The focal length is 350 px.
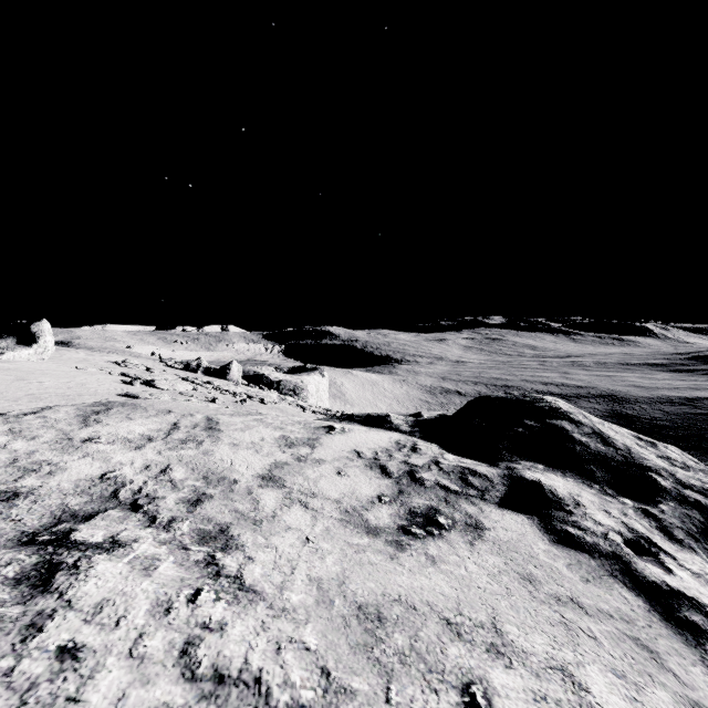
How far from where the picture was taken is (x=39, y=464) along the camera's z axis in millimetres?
5953

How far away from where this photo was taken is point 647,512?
7.09 metres

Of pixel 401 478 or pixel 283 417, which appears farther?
pixel 283 417

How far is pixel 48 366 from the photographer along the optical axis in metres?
18.5

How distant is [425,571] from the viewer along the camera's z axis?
15.6 ft

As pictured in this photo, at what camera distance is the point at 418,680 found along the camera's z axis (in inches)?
127

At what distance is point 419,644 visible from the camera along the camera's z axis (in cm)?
360

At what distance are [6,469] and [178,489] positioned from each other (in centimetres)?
271

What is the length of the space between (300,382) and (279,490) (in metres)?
45.2

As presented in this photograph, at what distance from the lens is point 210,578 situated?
12.7 feet

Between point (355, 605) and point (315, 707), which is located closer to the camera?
point (315, 707)

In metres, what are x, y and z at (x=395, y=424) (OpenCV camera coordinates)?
(1.37, 2.32, 11.69)

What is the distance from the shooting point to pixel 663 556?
5973 mm

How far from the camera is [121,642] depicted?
2934mm

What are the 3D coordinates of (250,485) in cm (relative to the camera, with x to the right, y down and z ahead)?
(-183, 232, 627)

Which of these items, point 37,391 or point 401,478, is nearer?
point 401,478

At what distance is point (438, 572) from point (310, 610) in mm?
1922

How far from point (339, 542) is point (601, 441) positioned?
8162 mm

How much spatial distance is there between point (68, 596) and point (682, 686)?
627 cm

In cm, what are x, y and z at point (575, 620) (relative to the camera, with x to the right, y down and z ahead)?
(274, 329, 437)

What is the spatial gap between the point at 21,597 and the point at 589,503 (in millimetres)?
8564

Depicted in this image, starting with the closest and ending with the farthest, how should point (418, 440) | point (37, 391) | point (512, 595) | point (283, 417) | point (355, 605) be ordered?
point (355, 605), point (512, 595), point (418, 440), point (283, 417), point (37, 391)

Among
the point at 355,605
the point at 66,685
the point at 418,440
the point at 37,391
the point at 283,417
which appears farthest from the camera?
the point at 37,391
